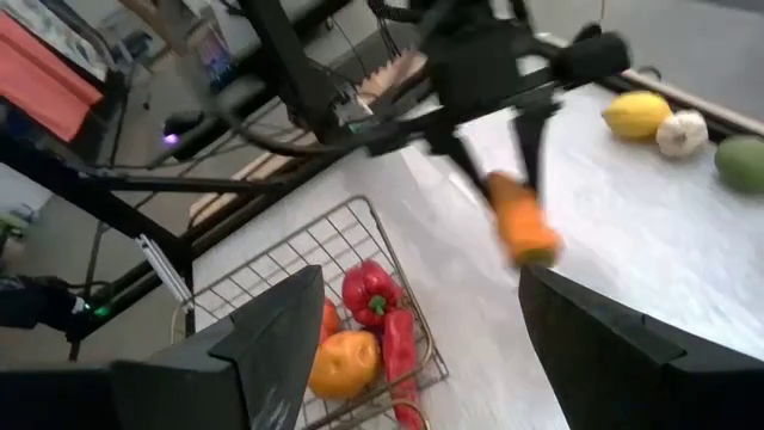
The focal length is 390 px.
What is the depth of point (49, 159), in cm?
52.7
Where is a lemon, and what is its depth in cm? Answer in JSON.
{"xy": [636, 115], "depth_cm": 46.4}
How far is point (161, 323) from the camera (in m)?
0.668
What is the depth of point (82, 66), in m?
3.882
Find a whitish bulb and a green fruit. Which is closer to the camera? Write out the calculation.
Whitish bulb: at (681, 133), depth ≈ 42.7 cm
Green fruit: at (743, 163), depth ≈ 38.4 cm
Depths: 38.4 < 42.7
Closer: green fruit
